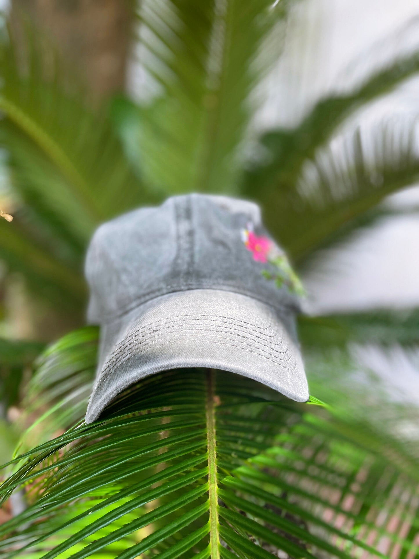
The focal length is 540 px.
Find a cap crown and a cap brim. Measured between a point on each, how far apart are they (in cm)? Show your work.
Cap crown: pixel (177, 256), depth ≈ 43.0 cm
Cap brim: pixel (201, 344), depth ≈ 37.4 cm
Gap in the image plane ≈ 6.7 cm
Depth gap = 43.0 − 37.4 = 5.6 cm
Total distance = √(gap in the image plane² + depth gap²) = √(6.7² + 5.6²) = 8.7 cm
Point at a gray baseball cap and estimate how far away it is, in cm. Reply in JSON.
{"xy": [192, 296], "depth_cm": 41.5}
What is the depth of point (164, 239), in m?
0.436
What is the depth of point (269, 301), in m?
0.450
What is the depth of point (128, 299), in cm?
43.8
